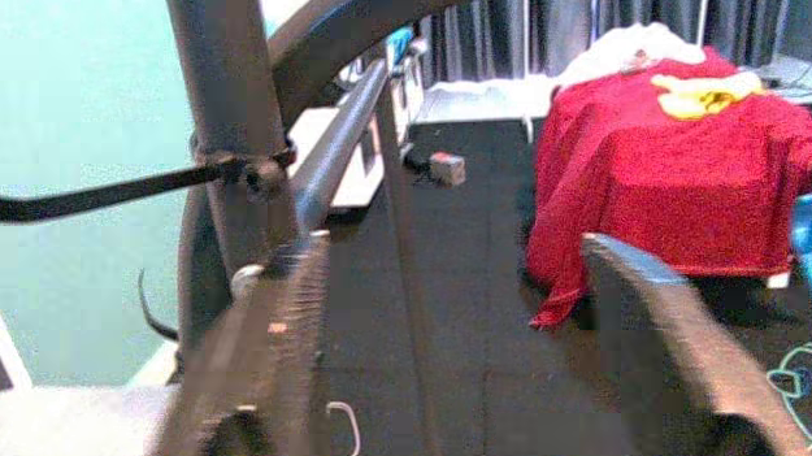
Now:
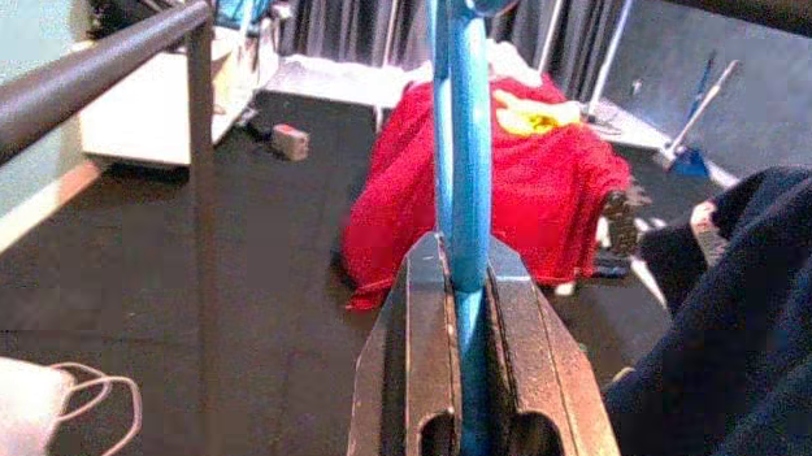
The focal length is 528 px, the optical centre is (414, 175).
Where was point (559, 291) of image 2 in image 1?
[772, 284]
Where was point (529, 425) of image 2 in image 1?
on the gripper
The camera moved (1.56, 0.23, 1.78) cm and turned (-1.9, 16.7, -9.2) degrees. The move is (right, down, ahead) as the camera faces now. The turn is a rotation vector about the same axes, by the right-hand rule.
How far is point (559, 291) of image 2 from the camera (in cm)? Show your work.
Match in image 1: (772, 284)
Lens distortion: small
Corrected for the turn = (772, 284) rotated by (1.9, -16.7, 9.2) degrees = (562, 290)
Shift in x = 562 − 559 = 3 px, too small to triangulate
Estimated depth ≈ 162.0 cm
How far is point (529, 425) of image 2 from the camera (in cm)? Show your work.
Match in image 1: it moves with the camera, so can't triangulate
Estimated depth ≈ 6.5 cm
